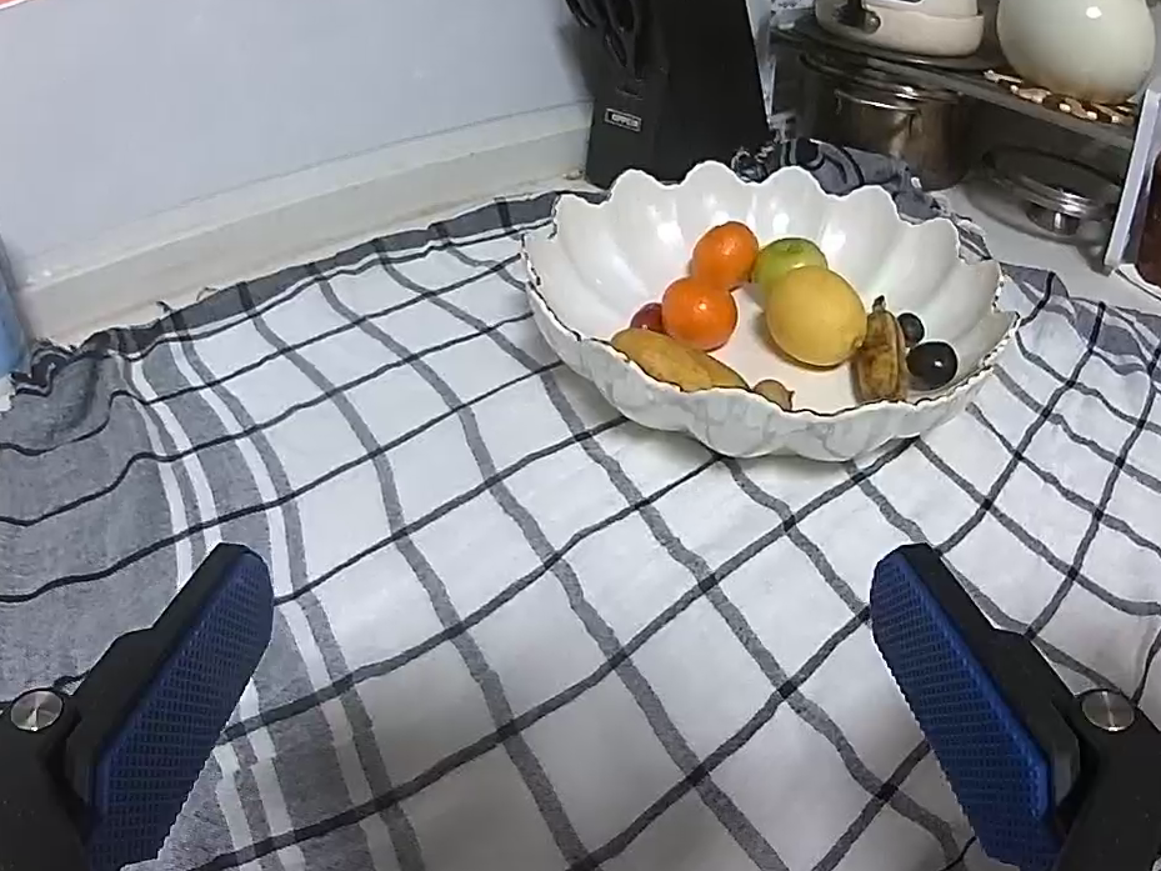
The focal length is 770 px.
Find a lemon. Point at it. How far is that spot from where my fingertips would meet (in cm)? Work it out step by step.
Where the fingertips would meet: at (570, 536), depth ≈ 13.1 cm
Lemon: at (812, 306), depth ≈ 41.2 cm
Ahead = object depth − fingertip depth = 41.2 − 13.1 = 28.1 cm
Right of the fingertips ≈ 13.4 cm
Down from the fingertips ≈ -5.1 cm
Total distance = √(ahead² + right² + down²) = √(28.1² + 13.4² + (-5.1)²) = 31.5 cm
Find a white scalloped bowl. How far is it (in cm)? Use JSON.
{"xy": [604, 261], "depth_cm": 49.9}
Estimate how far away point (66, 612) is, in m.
0.285
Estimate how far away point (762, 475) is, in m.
0.373
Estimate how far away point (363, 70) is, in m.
0.569
